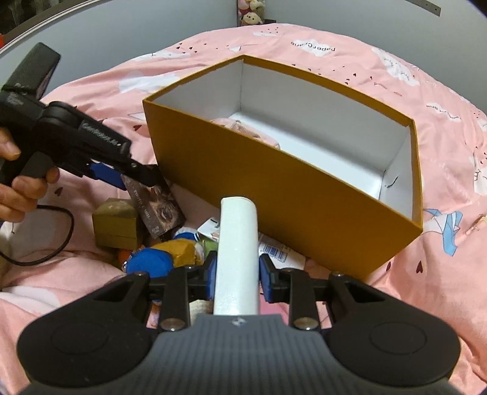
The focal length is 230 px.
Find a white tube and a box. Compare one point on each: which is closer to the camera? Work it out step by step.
White tube: at (237, 261), depth ≈ 12.0 cm
Box: at (117, 224), depth ≈ 23.4 cm
Depths: 12.0 < 23.4
Answer: white tube
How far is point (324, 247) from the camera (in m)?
0.212
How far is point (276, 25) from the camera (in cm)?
97.6
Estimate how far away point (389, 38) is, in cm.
118.3
